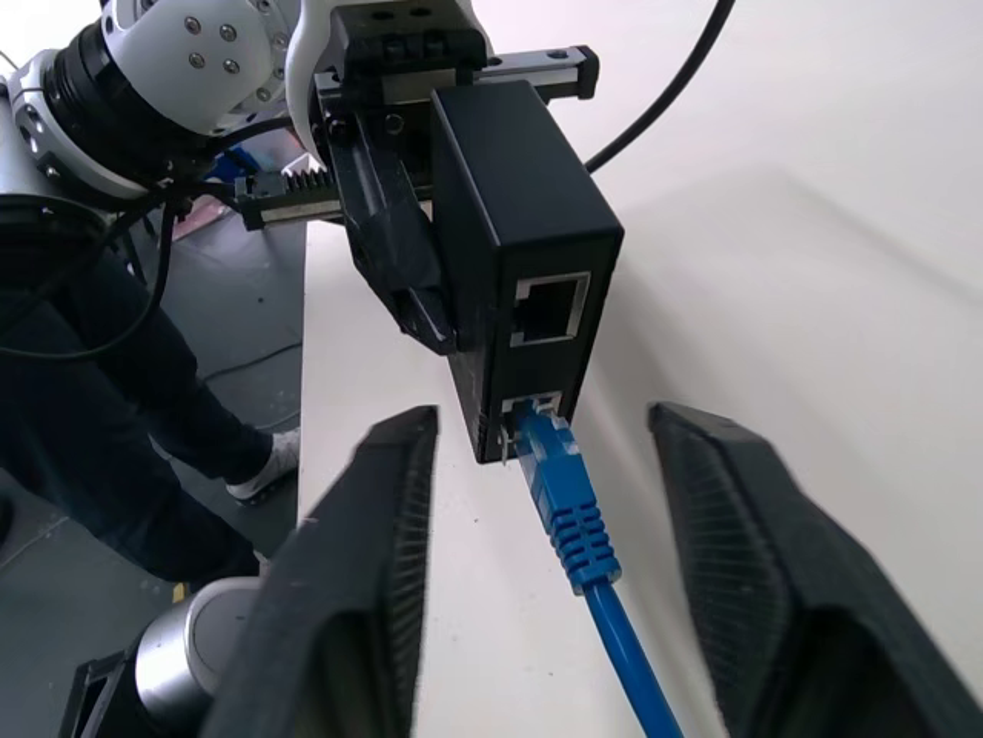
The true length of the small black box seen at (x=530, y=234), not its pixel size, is 0.061 m.
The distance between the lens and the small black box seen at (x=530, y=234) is 0.090 m.
